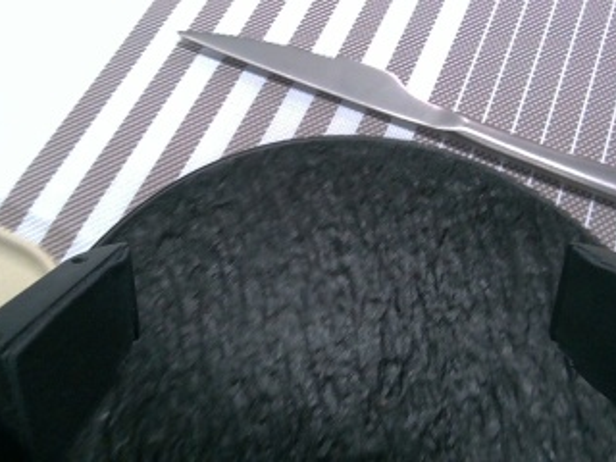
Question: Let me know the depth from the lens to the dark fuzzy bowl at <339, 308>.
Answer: 140 mm

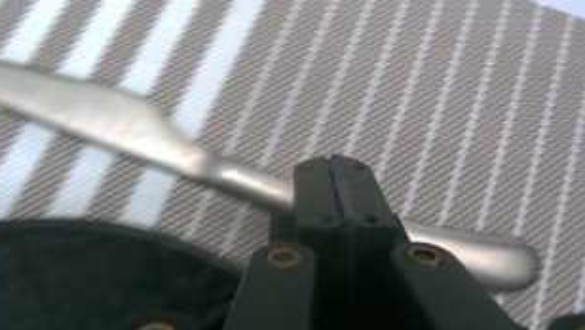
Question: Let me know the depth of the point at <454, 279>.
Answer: 65 mm

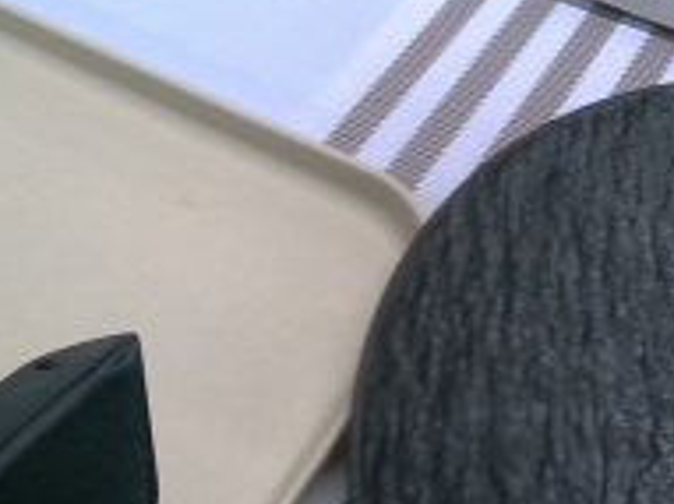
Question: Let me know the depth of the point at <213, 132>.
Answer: 246 mm

